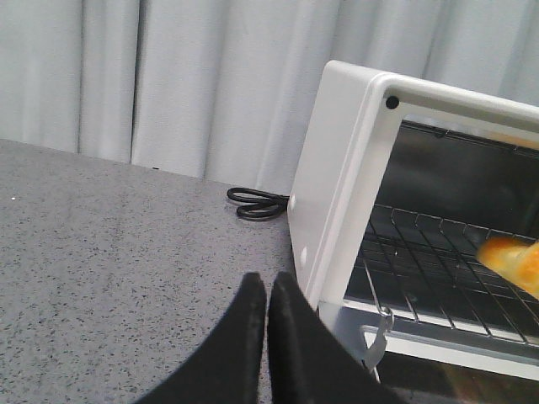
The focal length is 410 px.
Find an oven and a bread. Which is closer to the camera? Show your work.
Oven: at (418, 170), depth: about 49.0 cm
Bread: at (509, 257), depth: about 31.2 cm
Compare the depths: 31.2 < 49.0
Closer: bread
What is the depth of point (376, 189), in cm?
27.3
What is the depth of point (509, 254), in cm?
31.4
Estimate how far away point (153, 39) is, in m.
0.549
